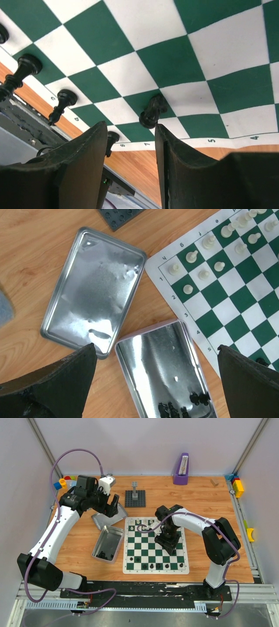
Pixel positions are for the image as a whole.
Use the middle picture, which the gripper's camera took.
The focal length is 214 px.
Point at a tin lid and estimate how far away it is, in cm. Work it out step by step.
Location: (89, 292)
Endpoints: (71, 349), (116, 238)
Apparent span = sqrt((116 - 71)^2 + (349 - 238)^2) = 120 px
Actual span: about 19.6 cm
Depth = focal length * actual span / apparent span = 214 * 19.6 / 120 = 35.0 cm
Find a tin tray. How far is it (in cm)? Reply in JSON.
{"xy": [143, 366], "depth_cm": 37.0}
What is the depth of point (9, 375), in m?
0.356
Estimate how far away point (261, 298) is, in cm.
37.8
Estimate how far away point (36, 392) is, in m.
0.076
